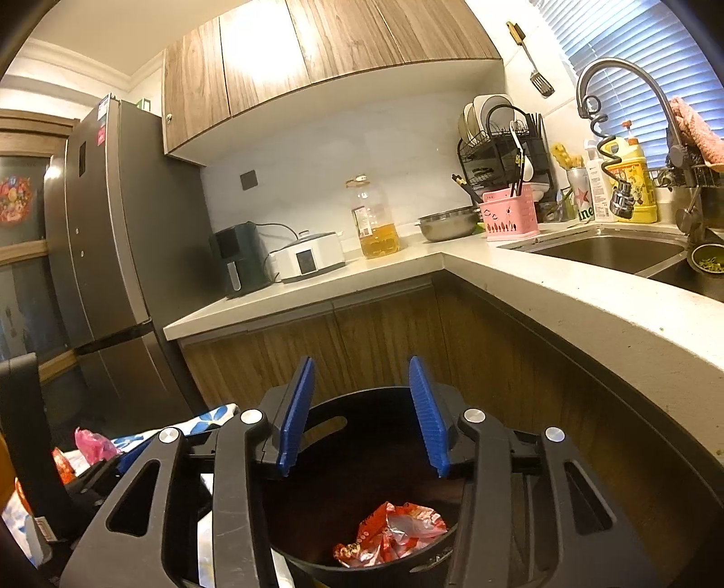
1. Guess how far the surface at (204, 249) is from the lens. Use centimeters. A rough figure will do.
121 centimeters
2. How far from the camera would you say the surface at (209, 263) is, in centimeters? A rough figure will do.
124 centimeters
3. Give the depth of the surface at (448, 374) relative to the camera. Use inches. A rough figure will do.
33 inches
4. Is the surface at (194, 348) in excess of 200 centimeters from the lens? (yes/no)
No
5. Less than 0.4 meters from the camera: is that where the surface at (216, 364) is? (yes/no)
No
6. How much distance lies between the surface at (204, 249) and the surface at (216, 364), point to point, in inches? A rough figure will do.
25 inches
